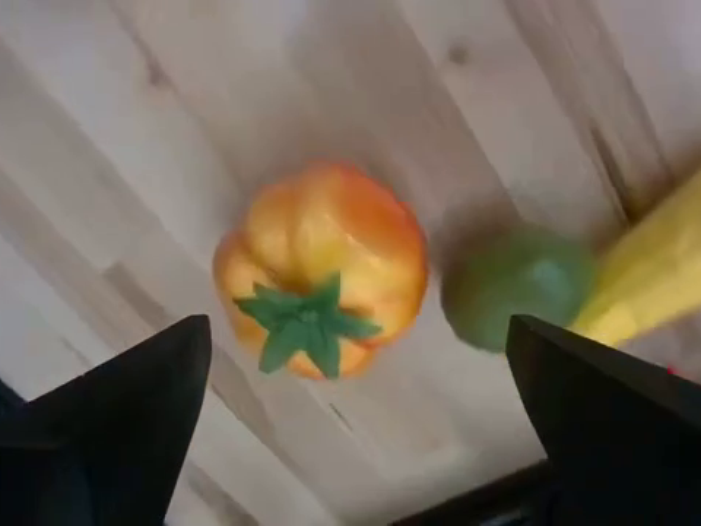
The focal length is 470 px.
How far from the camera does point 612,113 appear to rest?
7.39 inches

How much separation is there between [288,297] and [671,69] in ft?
0.540

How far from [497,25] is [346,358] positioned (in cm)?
13.4

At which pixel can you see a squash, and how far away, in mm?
[694,243], 175 mm

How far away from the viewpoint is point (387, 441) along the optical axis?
0.262 m

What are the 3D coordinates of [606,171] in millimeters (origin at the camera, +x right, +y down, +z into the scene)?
(104, -37, 197)

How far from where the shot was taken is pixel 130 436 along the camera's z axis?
69mm

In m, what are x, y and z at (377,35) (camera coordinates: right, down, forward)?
(0.010, -0.086, 0.178)

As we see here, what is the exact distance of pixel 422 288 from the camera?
172mm

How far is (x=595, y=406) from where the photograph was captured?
0.081m

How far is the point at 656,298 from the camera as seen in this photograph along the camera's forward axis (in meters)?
0.182

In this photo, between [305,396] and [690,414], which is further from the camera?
[305,396]

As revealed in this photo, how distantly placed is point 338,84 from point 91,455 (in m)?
0.161

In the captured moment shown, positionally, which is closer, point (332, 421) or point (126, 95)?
point (126, 95)

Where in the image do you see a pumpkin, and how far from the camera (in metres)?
[322,271], 0.154 metres

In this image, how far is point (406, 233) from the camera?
16.4 centimetres

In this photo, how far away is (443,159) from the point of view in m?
0.197

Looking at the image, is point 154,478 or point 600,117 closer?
point 154,478

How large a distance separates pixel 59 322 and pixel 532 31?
253mm
